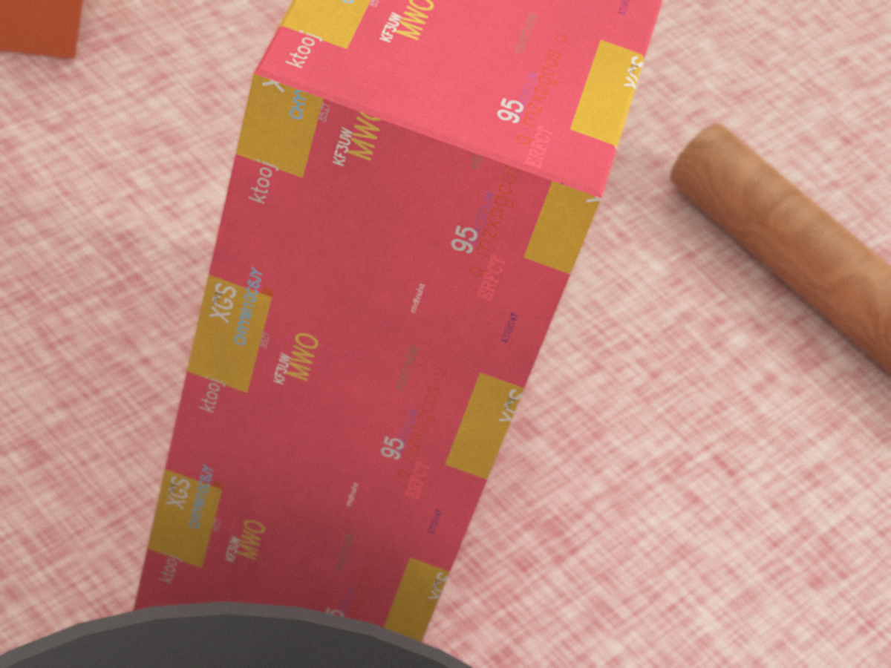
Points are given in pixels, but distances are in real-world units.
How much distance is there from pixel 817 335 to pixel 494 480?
132mm

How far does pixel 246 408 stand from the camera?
421 mm

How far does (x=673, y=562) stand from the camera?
1.872 ft

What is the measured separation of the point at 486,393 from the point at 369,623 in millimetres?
54

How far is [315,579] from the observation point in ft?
1.485

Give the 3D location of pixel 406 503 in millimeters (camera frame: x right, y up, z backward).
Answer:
(-8, -35, -428)

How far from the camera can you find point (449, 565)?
1.438 feet

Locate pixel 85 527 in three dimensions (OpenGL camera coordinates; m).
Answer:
(-0.092, -0.050, -0.531)

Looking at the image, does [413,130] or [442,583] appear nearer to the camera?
[413,130]

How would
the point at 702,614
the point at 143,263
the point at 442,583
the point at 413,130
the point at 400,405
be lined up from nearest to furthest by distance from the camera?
the point at 413,130, the point at 400,405, the point at 442,583, the point at 702,614, the point at 143,263

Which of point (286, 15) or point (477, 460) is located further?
point (477, 460)

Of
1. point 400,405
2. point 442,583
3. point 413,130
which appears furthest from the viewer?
point 442,583

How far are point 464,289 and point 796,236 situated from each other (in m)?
0.280

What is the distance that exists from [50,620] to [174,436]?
0.330 feet

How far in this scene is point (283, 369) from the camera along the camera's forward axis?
1.346 ft

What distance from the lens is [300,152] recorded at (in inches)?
14.60

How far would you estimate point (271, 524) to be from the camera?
0.444 metres

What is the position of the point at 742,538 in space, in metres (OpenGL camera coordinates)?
(0.084, -0.057, -0.582)

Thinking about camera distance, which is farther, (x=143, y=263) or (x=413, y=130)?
(x=143, y=263)

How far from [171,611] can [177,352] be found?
0.181m

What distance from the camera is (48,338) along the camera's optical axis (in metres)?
0.571

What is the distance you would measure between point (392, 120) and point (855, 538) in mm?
281

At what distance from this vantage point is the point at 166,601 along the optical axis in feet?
1.548
